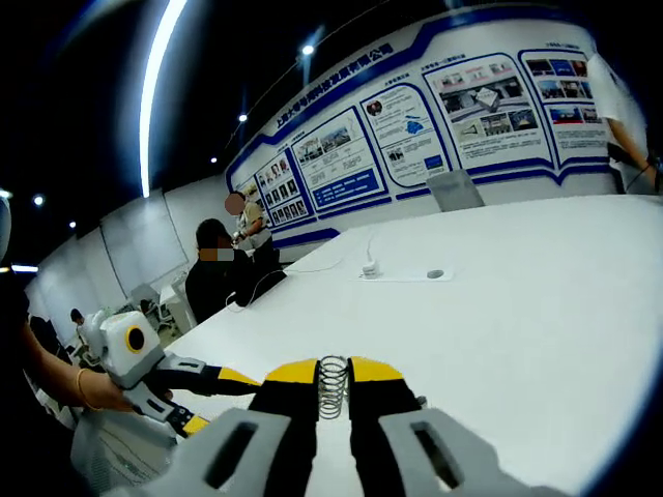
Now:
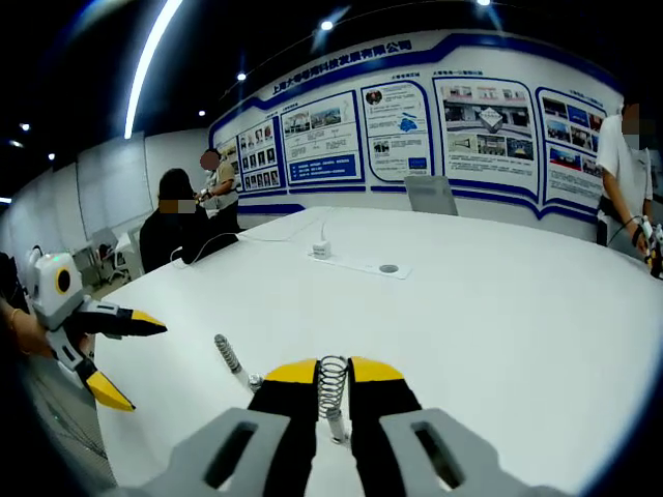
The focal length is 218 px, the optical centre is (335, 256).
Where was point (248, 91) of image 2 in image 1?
[252, 130]
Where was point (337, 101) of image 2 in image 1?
[341, 121]
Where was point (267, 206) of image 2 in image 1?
[301, 236]
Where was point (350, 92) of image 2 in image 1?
[351, 109]
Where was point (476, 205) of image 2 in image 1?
[498, 189]
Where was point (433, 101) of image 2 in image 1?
[430, 97]
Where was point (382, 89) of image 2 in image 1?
[380, 98]
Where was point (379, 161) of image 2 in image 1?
[397, 168]
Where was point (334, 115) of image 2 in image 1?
[342, 135]
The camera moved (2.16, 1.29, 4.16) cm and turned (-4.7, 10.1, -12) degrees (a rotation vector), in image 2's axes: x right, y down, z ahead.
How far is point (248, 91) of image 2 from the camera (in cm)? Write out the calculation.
Match in image 1: (252, 130)
Lens distortion: too large to triangulate
Depth by eye ≈ 265.1 cm
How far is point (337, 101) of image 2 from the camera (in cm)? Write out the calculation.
Match in image 1: (341, 121)
Lens distortion: too large to triangulate
Depth by eye ≈ 201.3 cm
